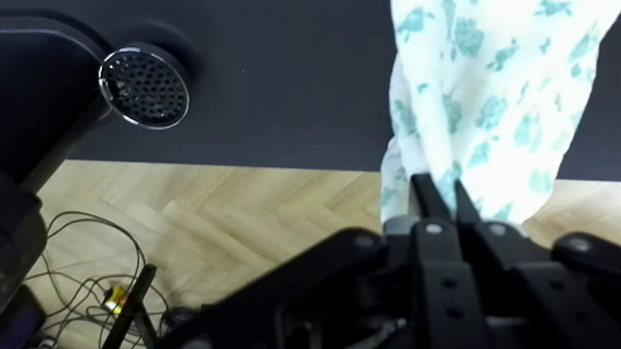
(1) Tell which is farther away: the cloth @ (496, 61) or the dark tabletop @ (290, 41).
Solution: The dark tabletop.
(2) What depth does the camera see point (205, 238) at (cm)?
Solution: About 193.0 centimetres.
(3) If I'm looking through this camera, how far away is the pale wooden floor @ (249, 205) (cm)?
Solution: About 178.0 centimetres.
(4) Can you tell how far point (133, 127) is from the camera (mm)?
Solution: About 588 millimetres.
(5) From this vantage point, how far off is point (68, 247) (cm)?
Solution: About 210.5 centimetres.
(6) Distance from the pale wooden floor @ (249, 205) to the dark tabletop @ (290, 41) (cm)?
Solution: About 132.8 centimetres.
